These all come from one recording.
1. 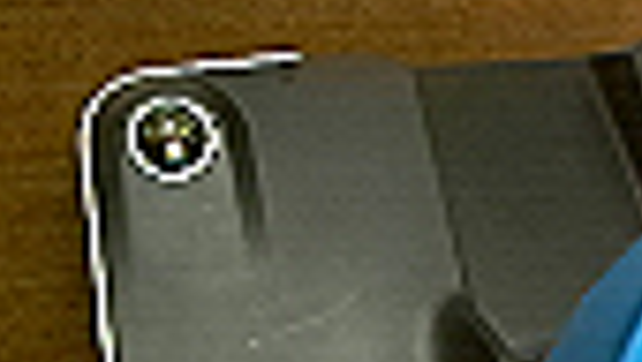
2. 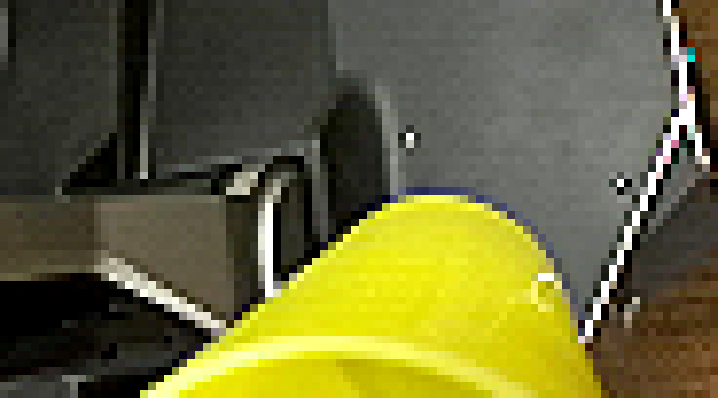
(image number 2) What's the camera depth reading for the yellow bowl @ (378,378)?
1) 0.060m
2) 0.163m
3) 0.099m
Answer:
2
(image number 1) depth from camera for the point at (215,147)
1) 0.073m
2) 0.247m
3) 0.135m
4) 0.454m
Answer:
4
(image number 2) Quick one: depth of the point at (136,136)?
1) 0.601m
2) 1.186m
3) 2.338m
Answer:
1
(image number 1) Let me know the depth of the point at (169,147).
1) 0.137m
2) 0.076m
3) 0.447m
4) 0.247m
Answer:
3
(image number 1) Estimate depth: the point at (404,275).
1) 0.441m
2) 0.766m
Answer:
1
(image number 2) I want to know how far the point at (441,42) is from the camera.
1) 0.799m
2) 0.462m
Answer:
2
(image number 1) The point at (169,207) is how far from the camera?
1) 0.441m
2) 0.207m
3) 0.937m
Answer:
1
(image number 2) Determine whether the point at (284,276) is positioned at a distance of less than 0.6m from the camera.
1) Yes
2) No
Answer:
1
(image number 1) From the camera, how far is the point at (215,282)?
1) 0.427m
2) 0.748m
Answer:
1
